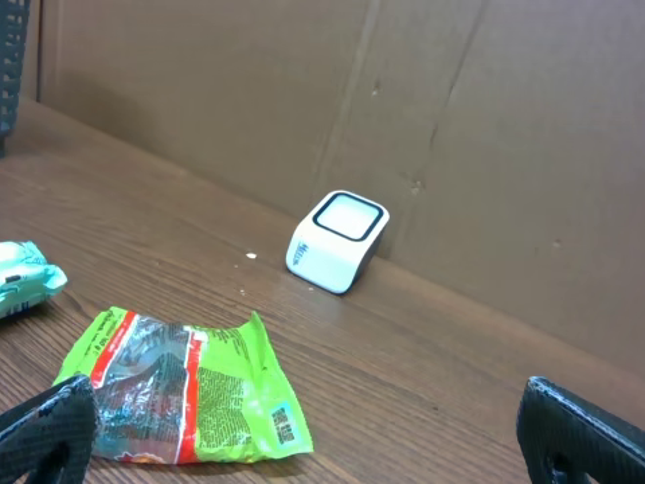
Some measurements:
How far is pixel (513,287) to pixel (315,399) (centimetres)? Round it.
36 cm
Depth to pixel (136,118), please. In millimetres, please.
823 mm
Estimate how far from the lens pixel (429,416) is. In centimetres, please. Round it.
38 cm
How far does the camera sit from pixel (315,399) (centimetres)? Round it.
36 cm
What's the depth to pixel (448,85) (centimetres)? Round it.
57 cm
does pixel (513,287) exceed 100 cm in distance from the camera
nope
